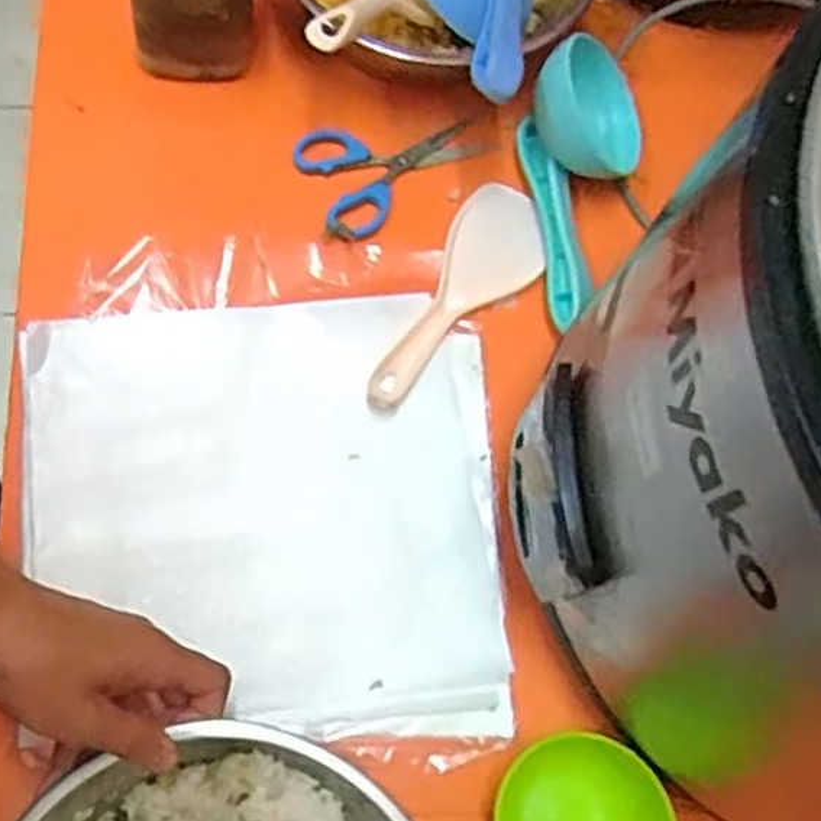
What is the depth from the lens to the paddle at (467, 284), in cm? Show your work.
Edge pixels: (508, 185), (388, 413)
True size across the view ≈ 17.0 cm
Apparent size = √((508 − 388)² + (413 − 185)²) = 258 px
Focal length ≈ 900 px
Depth = focal length × true size / apparent size = 900 × 17.0 / 258 = 59.3 cm
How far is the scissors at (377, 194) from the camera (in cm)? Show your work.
Edge pixels: (293, 164), (482, 150)
True size across the view ≈ 13.5 cm
Apparent size = √((482 − 293)² + (164 − 150)²) = 190 px
Depth = focal length × true size / apparent size = 900 × 13.5 / 190 = 63.9 cm
